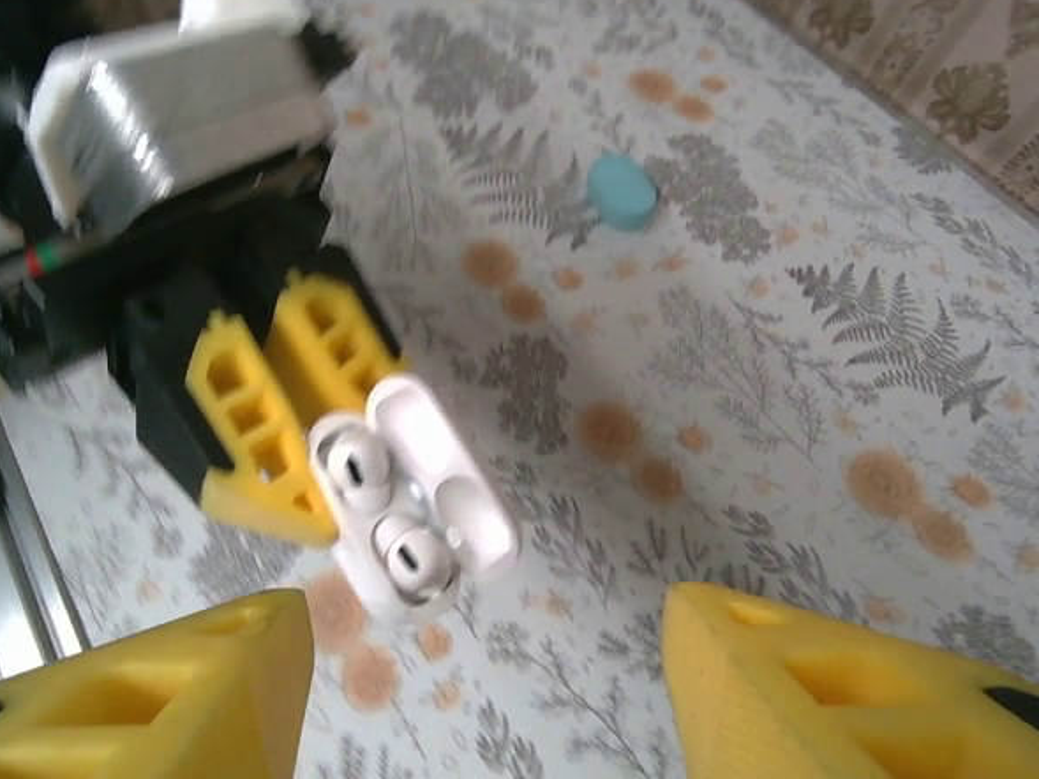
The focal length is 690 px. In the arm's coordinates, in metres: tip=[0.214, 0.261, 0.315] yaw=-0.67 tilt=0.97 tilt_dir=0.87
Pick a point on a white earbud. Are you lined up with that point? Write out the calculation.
White earbud: pixel (358, 462)
Going straight down, the gripper lands at: (459, 722)
Error right in the image ≈ -0.028 m
Error up in the image ≈ 0.048 m
Image right, in the arm's axes = (cos(yaw), sin(yaw)) = (cos(-0.67), sin(-0.67)) = (0.784, -0.621)
Image up, in the arm's axes = (-sin(yaw), cos(yaw)) = (0.621, 0.784)
Move = error right × image right + error up × image up = -0.028 × (0.784, -0.621) + 0.048 × (0.621, 0.784) = (0.008, 0.055) m
Goal = tip + move = (0.214, 0.261) + (0.008, 0.055) = (0.222, 0.316) m
Distance to move = √(0.008² + 0.055²) = 0.056 m
Lined up (within 0.02 m)? 0.056 ≥ 0.02, so no
